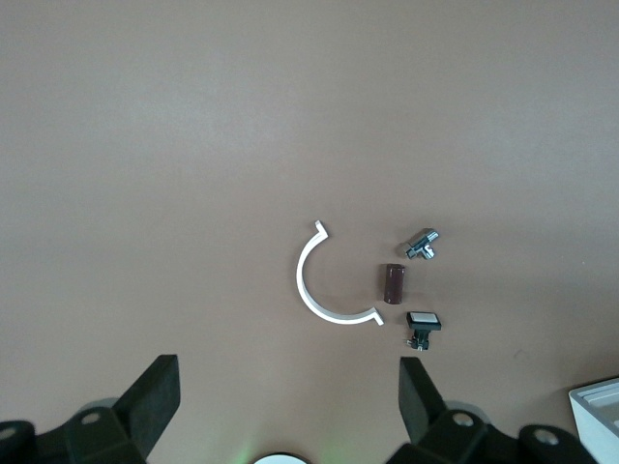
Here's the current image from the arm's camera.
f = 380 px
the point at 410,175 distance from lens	59 centimetres
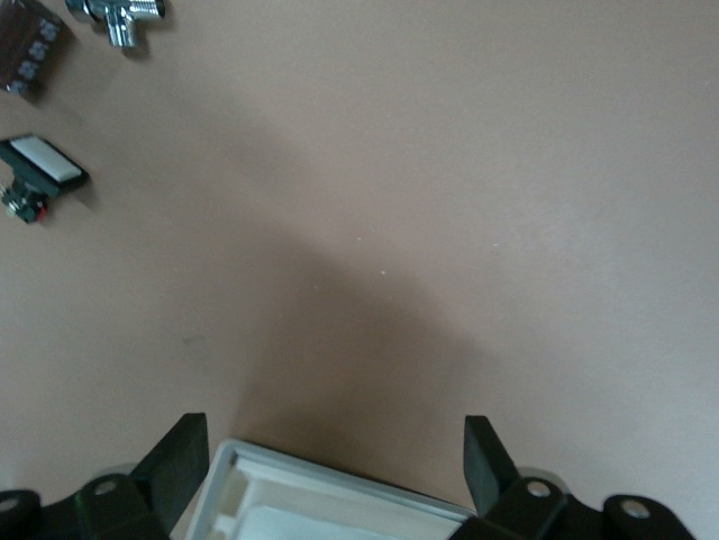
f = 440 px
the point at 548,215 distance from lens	35 centimetres
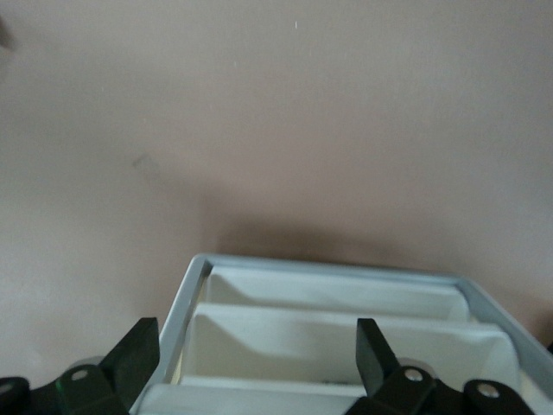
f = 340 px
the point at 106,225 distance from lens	34 centimetres
